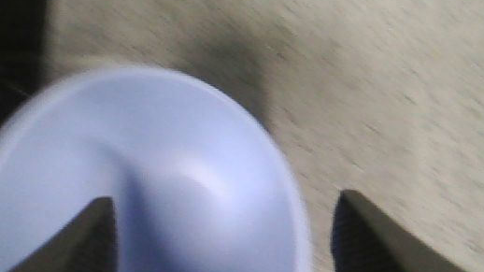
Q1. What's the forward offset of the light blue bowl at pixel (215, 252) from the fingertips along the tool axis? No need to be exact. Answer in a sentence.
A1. Only counting the approach direction, the light blue bowl at pixel (215, 252) is forward of the fingertip plane by 10 cm.

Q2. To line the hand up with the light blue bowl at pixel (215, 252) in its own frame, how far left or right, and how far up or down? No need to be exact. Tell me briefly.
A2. It's 1 cm to the left and 9 cm down.

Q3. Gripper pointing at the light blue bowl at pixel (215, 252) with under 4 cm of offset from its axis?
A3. no

